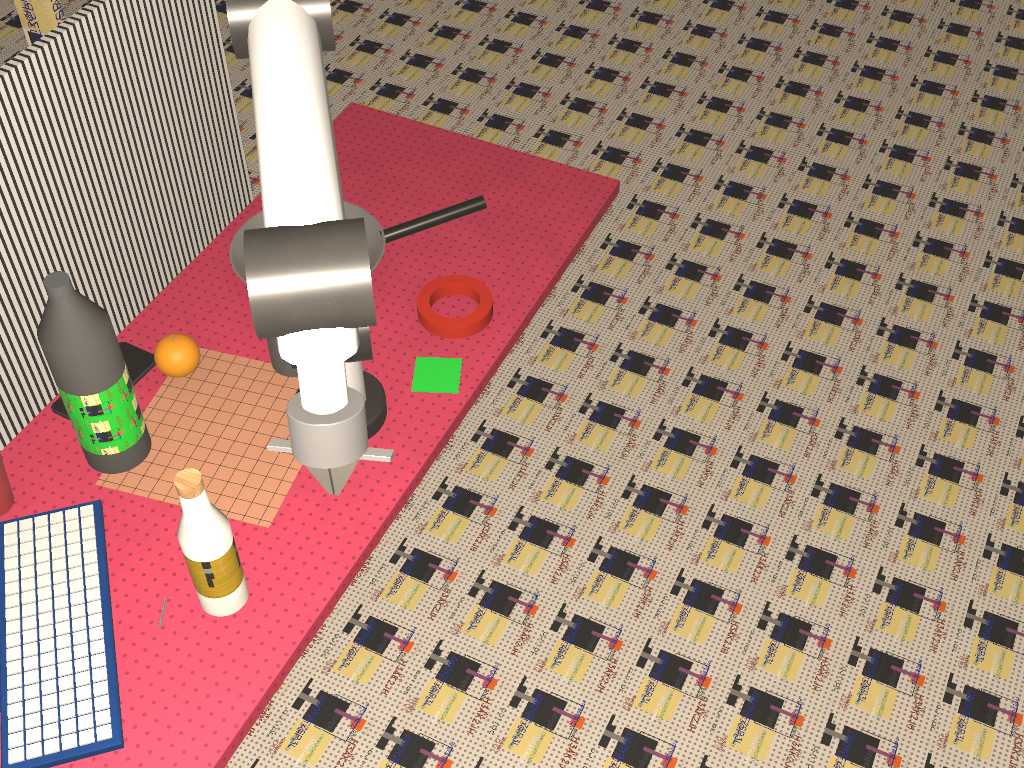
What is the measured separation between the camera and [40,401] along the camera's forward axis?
2.158 metres

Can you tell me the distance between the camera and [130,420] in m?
1.600

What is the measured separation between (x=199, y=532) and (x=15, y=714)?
294 mm

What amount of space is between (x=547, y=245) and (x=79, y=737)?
1.014m

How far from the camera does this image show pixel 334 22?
12.946 ft

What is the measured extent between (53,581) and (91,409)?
0.713ft

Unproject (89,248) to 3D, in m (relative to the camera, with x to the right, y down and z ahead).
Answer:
(-0.740, -0.237, 2.144)

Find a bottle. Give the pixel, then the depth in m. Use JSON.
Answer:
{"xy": [92, 378], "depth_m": 1.513}

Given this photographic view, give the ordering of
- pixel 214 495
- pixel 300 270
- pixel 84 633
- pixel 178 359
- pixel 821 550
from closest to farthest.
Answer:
pixel 300 270 → pixel 84 633 → pixel 214 495 → pixel 178 359 → pixel 821 550

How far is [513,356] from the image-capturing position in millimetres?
2921

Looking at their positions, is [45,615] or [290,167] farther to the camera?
[45,615]

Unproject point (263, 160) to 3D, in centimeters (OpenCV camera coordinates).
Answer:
(-23.1, -20.8, 113.9)

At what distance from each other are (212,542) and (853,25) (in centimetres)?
320.6

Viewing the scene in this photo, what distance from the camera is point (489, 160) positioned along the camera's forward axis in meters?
2.116

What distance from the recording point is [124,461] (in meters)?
1.632

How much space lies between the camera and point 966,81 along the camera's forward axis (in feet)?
12.176

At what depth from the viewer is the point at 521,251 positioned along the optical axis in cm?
195.3

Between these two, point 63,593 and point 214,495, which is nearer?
point 63,593
